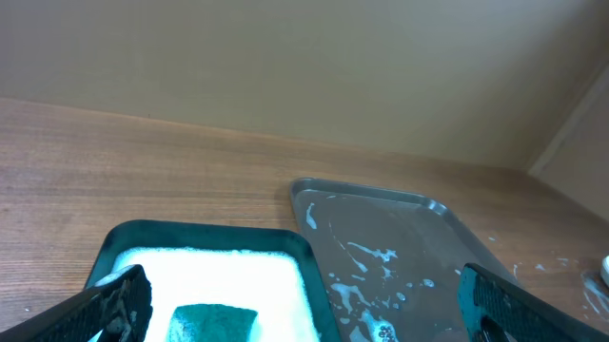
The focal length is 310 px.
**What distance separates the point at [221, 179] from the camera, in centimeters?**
I'd say 45.2 centimeters.

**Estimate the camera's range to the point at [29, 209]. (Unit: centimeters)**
30.8 centimeters from the camera.

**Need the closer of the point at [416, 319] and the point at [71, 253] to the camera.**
It looks like the point at [71, 253] is nearer.

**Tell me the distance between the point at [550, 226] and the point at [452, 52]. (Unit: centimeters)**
Just about 42.1 centimeters.

